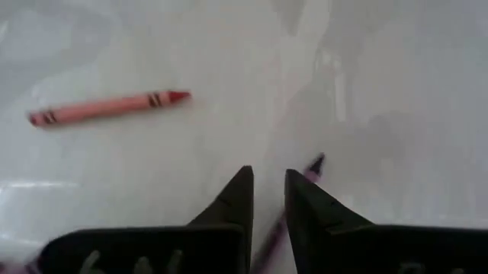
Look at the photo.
If someone viewed this photo upside down, would the red crayon at pixel 106,108 look lower than the purple crayon at pixel 315,164 to them?
yes

Measuring distance in pixels from the image's bottom edge, which of the red crayon at pixel 106,108 or the purple crayon at pixel 315,164 is closer?
the purple crayon

If the image is cropped to the columns between its right edge and the purple crayon at pixel 315,164's center, is the red crayon at pixel 106,108's center inside the crop?
no

Splitting the image with a vertical line between the purple crayon at pixel 315,164 and the red crayon at pixel 106,108, is the purple crayon at pixel 315,164 in the left or right part?
right

